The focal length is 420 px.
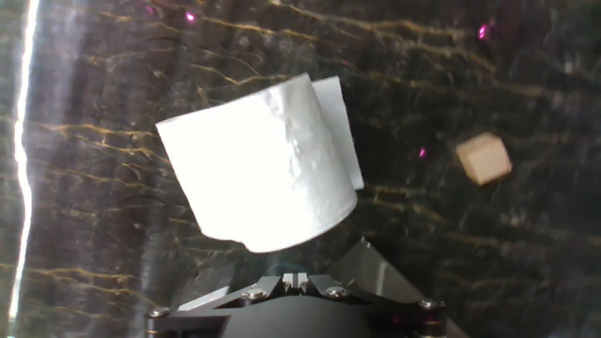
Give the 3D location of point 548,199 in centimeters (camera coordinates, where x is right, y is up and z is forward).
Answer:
(21.9, -3.1, 38.1)

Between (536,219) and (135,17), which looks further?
(536,219)

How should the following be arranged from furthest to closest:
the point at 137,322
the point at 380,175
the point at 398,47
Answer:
the point at 137,322
the point at 380,175
the point at 398,47

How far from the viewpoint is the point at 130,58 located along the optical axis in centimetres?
36.2

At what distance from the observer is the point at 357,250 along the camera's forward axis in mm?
397

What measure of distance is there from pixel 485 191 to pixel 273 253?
201mm

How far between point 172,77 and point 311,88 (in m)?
0.135

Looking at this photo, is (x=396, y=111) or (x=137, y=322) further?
(x=137, y=322)

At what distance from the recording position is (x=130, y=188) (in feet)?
1.280

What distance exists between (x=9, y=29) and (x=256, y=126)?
0.825 feet

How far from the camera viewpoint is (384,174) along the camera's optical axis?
379mm

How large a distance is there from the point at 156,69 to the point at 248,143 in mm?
139

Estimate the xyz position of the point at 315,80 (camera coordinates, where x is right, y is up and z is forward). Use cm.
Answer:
(1.1, 7.2, 36.1)

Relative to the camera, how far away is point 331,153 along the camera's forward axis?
0.305 m

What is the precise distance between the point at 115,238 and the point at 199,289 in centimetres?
9.2

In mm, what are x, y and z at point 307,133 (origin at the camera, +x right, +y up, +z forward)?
(3, 21, 289)

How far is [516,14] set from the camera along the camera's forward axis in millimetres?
346

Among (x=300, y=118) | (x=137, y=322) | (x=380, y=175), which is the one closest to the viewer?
(x=300, y=118)

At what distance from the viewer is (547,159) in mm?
372

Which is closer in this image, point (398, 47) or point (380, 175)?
point (398, 47)

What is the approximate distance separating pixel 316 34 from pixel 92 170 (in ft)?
0.770

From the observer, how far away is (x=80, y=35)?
36.0 cm

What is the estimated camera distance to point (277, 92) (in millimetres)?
277
